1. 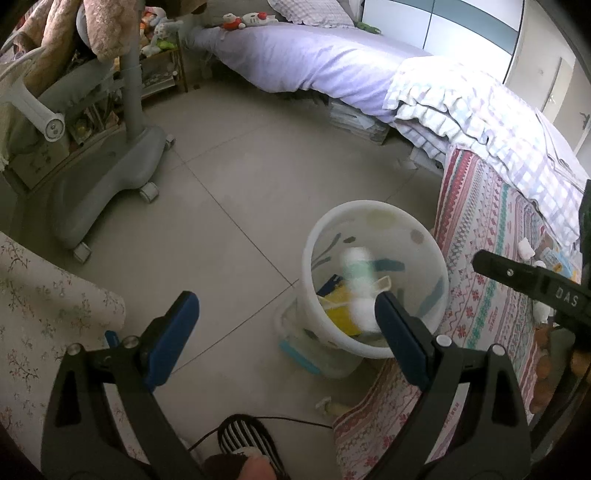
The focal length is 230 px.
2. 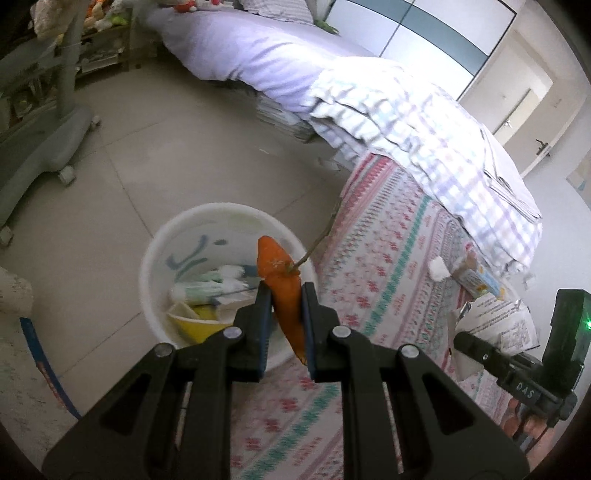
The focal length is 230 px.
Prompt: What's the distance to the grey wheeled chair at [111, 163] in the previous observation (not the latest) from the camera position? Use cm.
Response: 58.6

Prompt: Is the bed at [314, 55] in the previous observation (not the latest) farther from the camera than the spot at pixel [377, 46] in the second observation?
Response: no

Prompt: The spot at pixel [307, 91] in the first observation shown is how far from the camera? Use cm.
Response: 95.0

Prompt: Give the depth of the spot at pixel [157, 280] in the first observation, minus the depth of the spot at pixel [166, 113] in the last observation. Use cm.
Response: -22.6

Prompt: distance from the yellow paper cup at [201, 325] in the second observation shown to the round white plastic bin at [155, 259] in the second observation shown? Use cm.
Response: 10.4

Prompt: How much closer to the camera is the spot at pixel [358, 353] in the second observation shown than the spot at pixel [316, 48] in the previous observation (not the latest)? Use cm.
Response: 51.5

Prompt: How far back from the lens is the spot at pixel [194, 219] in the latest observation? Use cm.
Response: 23.8

